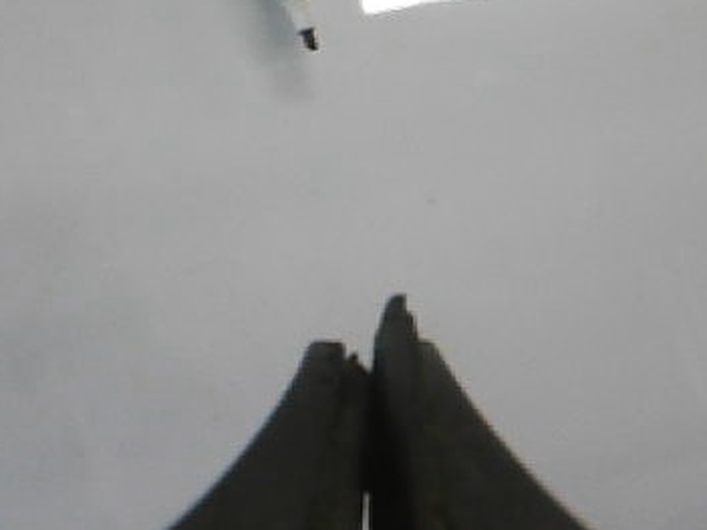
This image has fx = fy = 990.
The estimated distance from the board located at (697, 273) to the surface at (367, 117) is 156 mm.
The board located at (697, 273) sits 421 mm from the camera.
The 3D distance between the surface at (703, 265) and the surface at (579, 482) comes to 108 mm.
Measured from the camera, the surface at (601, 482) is 437 mm away.
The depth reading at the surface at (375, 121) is 405 mm.
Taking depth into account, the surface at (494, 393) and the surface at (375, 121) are 127 mm apart.
